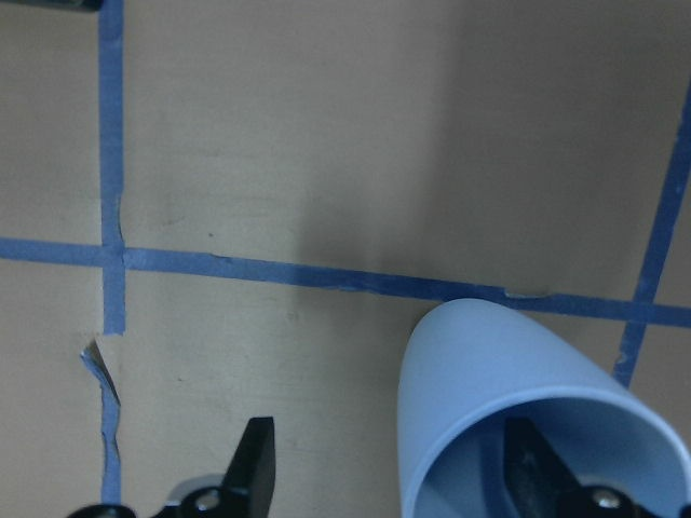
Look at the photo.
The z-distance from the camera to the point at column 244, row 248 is 0.22m.
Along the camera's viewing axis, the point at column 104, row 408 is 0.24m out.
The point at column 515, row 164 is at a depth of 0.21m.
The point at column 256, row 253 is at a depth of 0.22m.
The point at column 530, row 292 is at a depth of 0.23m.
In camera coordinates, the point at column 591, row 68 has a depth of 0.20m.
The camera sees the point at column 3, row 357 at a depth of 0.23m.
